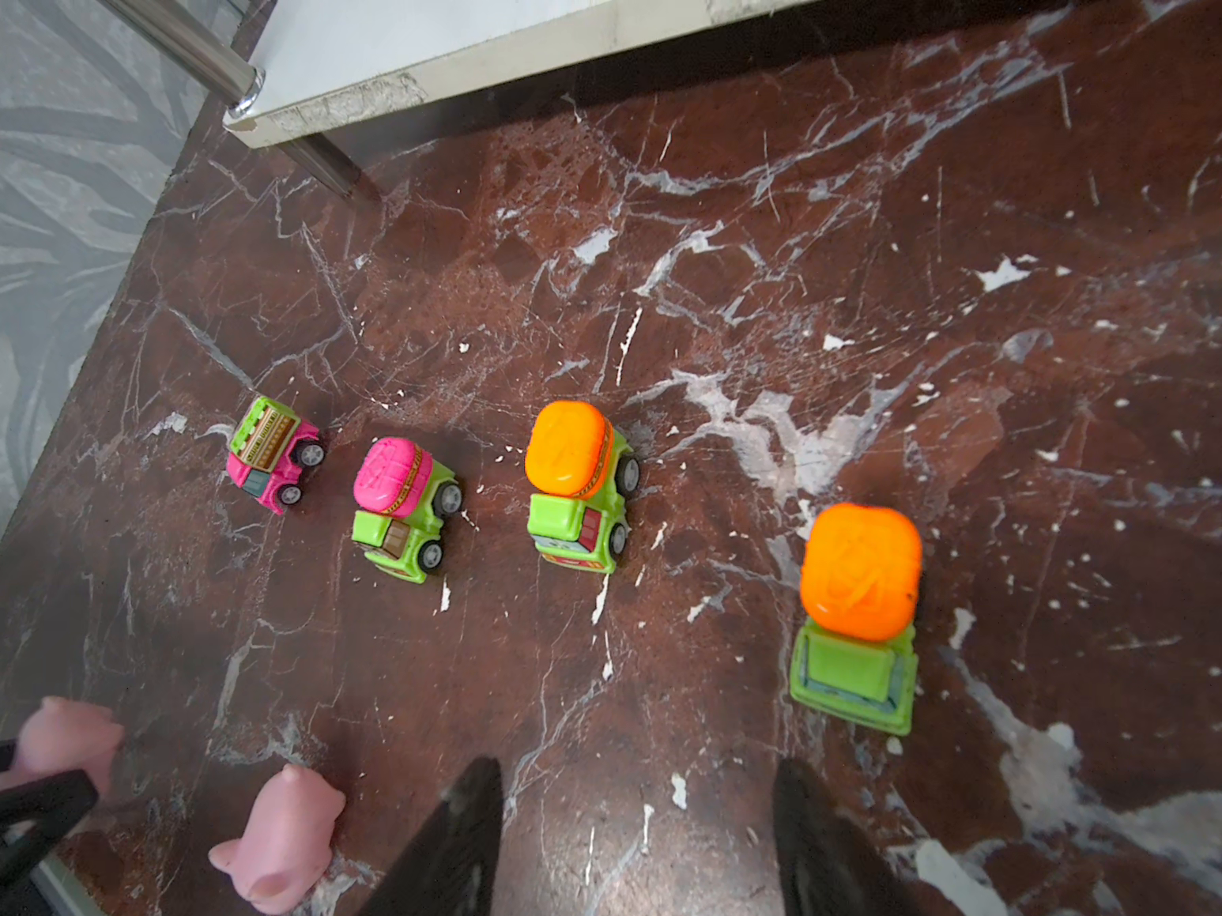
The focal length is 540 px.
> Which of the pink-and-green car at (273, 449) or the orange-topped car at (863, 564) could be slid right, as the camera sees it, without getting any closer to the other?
The orange-topped car
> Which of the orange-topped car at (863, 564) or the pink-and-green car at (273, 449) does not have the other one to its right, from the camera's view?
The orange-topped car
